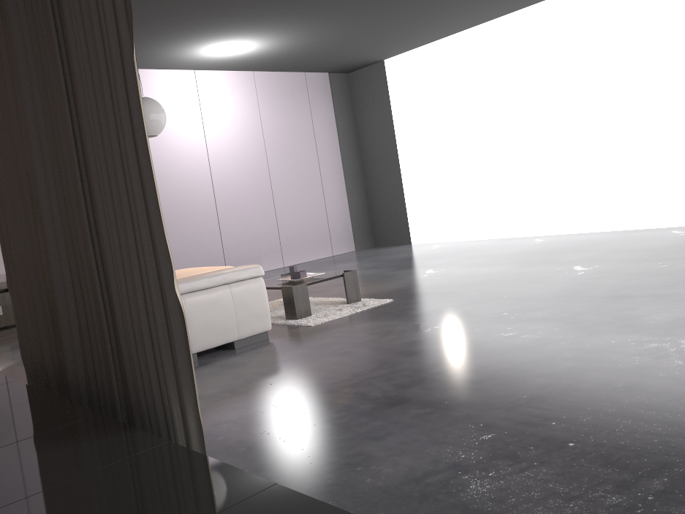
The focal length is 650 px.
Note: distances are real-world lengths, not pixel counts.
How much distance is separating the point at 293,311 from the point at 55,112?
2870 millimetres

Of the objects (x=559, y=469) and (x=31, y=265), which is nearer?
(x=559, y=469)

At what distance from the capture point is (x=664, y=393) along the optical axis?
2.45 m

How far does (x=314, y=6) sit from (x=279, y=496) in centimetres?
634

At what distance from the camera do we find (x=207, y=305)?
425cm

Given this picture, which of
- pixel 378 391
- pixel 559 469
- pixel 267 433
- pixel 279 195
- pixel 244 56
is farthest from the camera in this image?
pixel 279 195

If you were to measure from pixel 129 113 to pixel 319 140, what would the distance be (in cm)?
849

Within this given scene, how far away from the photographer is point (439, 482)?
2.02 m

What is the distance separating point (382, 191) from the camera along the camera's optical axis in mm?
10806

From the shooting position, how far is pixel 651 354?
116 inches

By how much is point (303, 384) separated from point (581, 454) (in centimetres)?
157

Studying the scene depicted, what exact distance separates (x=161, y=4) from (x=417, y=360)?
14.7 feet

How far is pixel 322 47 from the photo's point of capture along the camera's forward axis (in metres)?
8.79

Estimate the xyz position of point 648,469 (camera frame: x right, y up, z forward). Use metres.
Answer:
(0.88, -0.61, 1.90)

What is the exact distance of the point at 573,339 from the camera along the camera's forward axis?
3376 millimetres

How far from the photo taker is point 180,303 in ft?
6.48

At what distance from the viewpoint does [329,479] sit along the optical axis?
2.16 meters

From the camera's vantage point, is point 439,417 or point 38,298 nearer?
point 439,417

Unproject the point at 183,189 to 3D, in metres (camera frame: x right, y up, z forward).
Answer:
(-2.18, 0.92, 8.80)

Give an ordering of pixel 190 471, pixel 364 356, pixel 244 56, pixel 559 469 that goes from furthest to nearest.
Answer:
pixel 244 56, pixel 364 356, pixel 559 469, pixel 190 471

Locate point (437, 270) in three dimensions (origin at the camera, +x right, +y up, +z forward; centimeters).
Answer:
(101, -14, 688)

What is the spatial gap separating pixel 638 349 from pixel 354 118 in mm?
8491

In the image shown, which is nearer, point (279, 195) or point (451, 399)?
point (451, 399)
